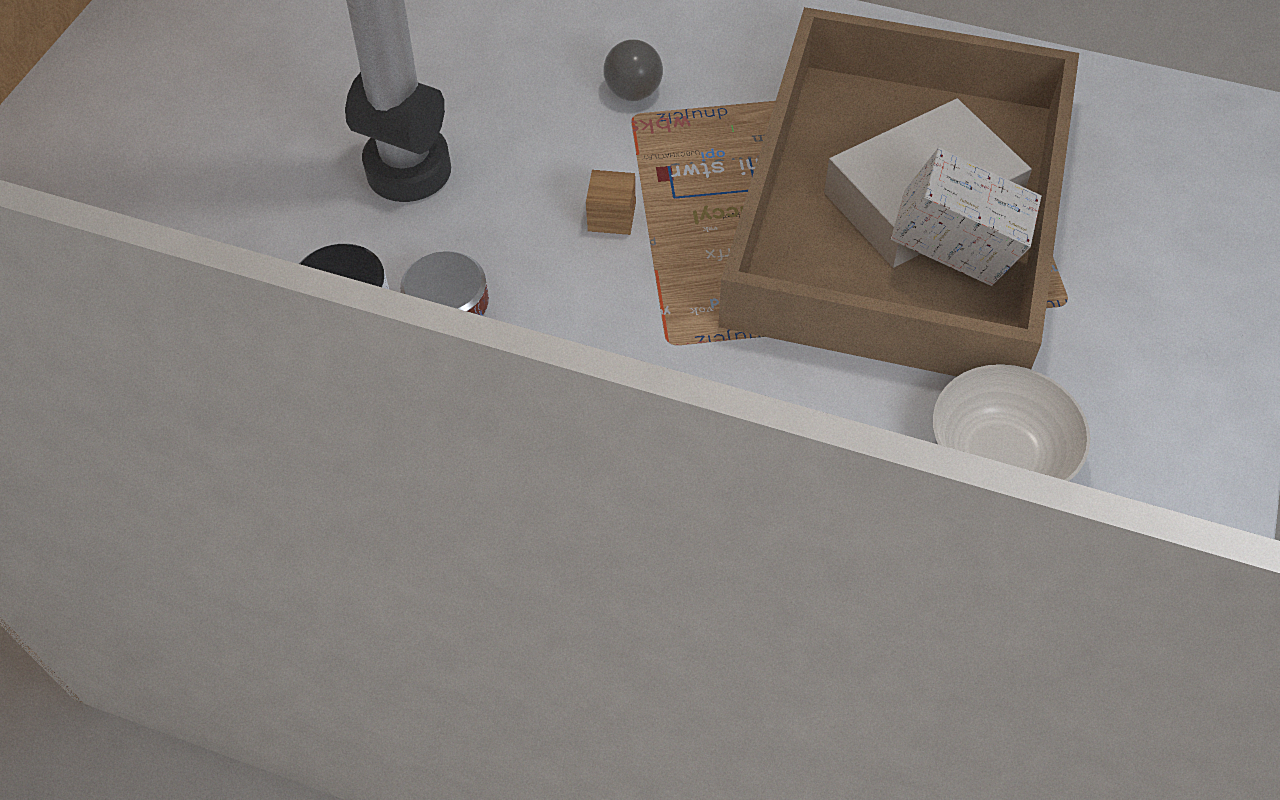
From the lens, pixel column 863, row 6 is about 5.2ft away.
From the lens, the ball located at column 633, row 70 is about 4.8ft away.
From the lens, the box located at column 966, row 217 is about 4.1ft away.
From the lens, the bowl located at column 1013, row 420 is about 4.1ft away.
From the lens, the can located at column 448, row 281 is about 4.3ft away.
